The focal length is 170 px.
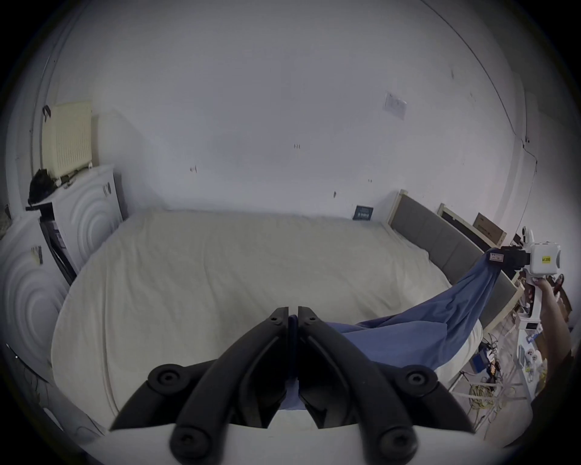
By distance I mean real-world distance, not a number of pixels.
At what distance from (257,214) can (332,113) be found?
2.699 feet

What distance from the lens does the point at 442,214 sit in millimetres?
1511

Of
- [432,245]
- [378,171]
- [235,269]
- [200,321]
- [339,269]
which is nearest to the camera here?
[200,321]

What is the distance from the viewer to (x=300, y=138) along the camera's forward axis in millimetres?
970

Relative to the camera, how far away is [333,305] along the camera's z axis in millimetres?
594

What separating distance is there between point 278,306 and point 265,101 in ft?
3.451

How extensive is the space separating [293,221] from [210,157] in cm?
67.0

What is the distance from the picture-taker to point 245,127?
877 millimetres

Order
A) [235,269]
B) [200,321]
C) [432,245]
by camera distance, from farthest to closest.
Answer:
[432,245] > [235,269] > [200,321]

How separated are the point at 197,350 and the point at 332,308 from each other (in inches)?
18.57

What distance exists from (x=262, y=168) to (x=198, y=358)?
3.350 ft

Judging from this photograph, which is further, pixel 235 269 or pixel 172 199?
pixel 172 199

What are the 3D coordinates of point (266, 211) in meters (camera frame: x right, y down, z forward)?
(-0.171, -0.153, 1.195)

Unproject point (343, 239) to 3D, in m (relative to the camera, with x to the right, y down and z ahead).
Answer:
(0.323, 0.037, 1.019)

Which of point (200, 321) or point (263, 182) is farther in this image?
point (263, 182)

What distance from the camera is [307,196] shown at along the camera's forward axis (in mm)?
1192

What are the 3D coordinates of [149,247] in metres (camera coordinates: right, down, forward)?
(-0.655, 0.066, 0.625)

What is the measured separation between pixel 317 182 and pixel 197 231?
0.824m

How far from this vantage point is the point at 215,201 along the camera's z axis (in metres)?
1.085

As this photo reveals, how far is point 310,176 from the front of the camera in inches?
44.03

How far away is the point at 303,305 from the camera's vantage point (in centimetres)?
57.7

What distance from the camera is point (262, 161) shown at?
1.010 metres
